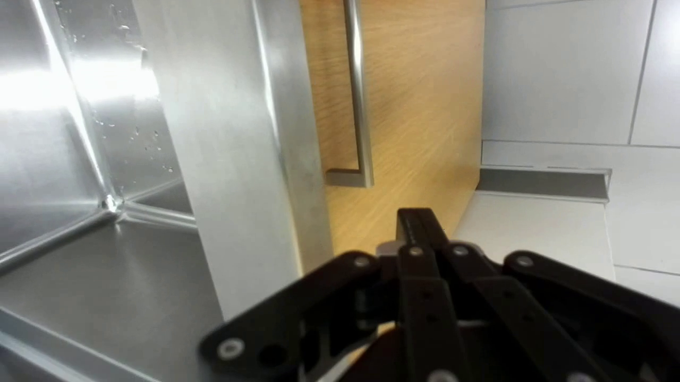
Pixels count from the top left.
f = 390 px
(1) Any idea how far pixel <652, 218> is from pixel <604, 109>?
A. 159 mm
B. 279 mm
Solution: B
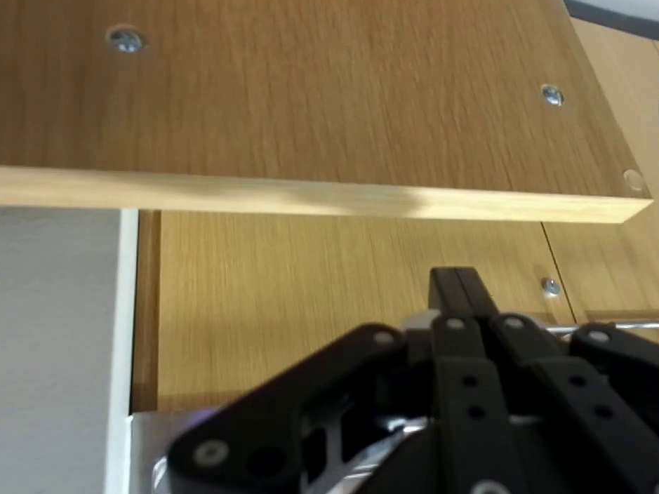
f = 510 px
(2) Any idea how far pixel <523, 30> is from the brown door panel at <326, 97>?
A. 208 mm
B. 113 mm
C. 383 mm
Solution: B
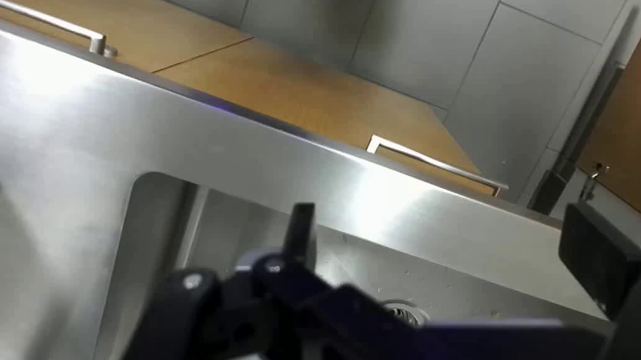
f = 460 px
(3) Any idea how far pixel <546, 161> is from pixel <410, 188>?
A. 3353 mm
B. 1032 mm
C. 1860 mm
Solution: B
